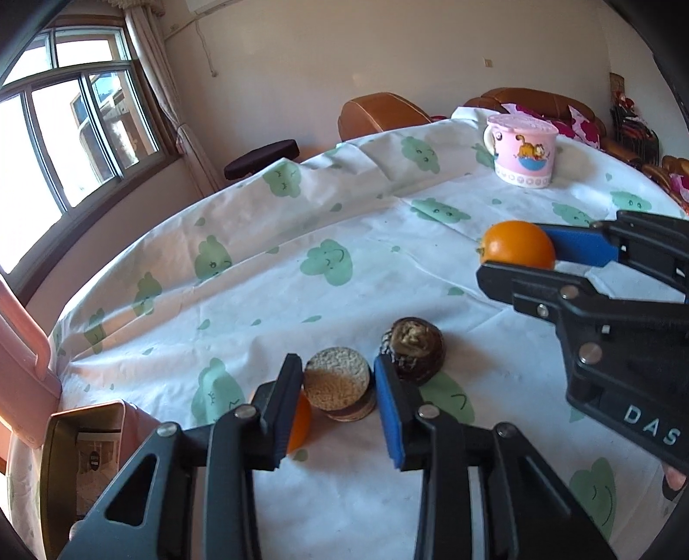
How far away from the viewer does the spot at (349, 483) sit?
9.9 cm

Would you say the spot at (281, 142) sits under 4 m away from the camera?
yes

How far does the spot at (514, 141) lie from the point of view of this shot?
23.8 cm

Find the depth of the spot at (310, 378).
11.7 cm

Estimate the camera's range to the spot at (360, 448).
11.2 cm

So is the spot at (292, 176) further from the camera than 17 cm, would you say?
yes

